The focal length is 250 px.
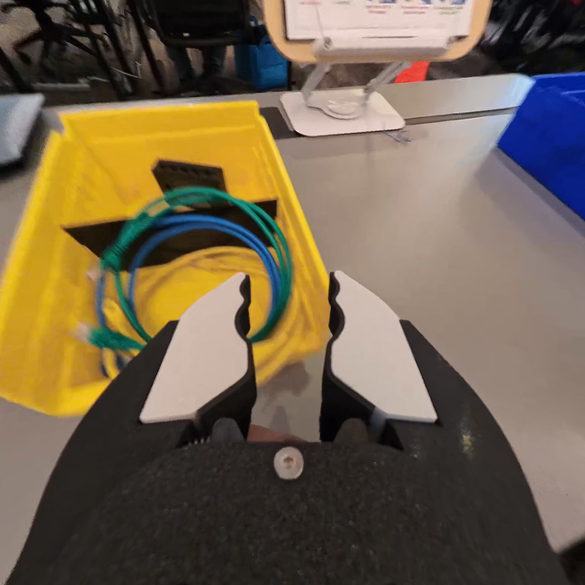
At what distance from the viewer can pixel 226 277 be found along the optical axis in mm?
290

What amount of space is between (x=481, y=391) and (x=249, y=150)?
1.287 ft

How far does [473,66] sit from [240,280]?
12.090 ft

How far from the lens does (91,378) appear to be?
204 millimetres

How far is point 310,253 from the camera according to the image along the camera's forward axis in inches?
7.55

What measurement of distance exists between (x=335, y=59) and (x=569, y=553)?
0.58m

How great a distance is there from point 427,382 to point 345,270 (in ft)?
0.81

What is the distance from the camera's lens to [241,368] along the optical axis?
73mm

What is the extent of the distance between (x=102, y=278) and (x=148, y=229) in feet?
0.20

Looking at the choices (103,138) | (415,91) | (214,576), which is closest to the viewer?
(214,576)

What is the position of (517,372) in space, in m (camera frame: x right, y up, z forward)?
(0.232, -0.083, 0.253)

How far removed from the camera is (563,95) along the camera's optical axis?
0.36 metres

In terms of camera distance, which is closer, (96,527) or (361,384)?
(96,527)

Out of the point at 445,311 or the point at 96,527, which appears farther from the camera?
the point at 445,311

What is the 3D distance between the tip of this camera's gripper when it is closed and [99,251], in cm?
22.1

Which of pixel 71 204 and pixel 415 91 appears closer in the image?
pixel 71 204

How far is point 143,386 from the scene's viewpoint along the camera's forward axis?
6.8 cm

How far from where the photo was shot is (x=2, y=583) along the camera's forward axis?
0.549ft

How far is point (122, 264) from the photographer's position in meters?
0.27

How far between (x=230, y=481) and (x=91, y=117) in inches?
14.76

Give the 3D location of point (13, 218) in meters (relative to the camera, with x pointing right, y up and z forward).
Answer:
(-0.366, 0.097, 0.322)

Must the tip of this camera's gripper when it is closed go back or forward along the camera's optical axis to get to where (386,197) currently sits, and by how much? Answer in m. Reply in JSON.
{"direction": "forward", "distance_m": 0.238}

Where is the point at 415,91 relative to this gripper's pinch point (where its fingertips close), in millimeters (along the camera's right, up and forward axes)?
(287, 459, 428)

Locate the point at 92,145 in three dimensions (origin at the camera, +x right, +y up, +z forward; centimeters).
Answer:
(-23.0, 17.0, 28.3)

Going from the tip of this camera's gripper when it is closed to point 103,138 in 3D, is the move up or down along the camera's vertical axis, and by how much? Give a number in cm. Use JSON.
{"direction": "up", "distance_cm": 16.8}

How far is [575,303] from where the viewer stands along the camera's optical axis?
299 mm

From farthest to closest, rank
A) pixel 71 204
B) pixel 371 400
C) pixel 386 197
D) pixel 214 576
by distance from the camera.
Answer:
1. pixel 386 197
2. pixel 71 204
3. pixel 371 400
4. pixel 214 576
